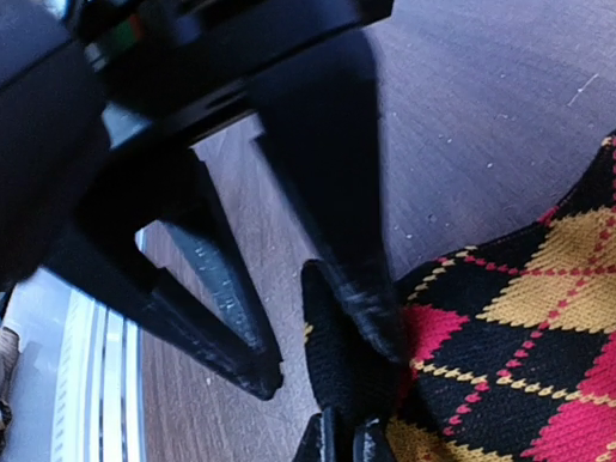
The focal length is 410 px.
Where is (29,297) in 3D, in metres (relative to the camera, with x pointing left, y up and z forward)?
(0.438, -0.107, 0.530)

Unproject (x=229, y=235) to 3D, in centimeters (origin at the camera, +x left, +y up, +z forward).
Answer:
(2.4, -0.1, 12.3)

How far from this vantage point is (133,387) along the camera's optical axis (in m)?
0.199

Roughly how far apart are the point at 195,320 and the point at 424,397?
2.28 inches

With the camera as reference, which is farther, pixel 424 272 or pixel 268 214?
pixel 268 214

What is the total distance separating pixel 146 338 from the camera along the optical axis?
214mm

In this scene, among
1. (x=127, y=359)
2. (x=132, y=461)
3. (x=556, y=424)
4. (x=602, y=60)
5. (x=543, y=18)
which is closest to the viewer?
(x=556, y=424)

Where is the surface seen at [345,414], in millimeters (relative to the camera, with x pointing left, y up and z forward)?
(-8, -42, 87)

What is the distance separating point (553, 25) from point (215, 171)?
0.210m

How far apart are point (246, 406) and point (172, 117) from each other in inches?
4.49

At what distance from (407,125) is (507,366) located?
107 millimetres

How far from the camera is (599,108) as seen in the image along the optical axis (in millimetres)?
101

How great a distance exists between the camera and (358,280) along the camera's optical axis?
0.078 meters

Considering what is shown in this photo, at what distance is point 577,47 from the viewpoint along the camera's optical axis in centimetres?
11.6

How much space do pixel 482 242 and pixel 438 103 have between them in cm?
6.9

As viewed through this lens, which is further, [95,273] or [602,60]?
[602,60]

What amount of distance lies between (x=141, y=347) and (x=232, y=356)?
0.140 meters

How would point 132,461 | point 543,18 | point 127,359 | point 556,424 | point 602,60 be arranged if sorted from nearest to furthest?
point 556,424 → point 602,60 → point 543,18 → point 132,461 → point 127,359

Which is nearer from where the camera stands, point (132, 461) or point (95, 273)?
point (95, 273)

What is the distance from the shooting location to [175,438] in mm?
157

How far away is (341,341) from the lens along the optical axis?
0.100 metres

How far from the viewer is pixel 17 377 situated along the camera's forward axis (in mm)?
388

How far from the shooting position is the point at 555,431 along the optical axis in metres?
0.067
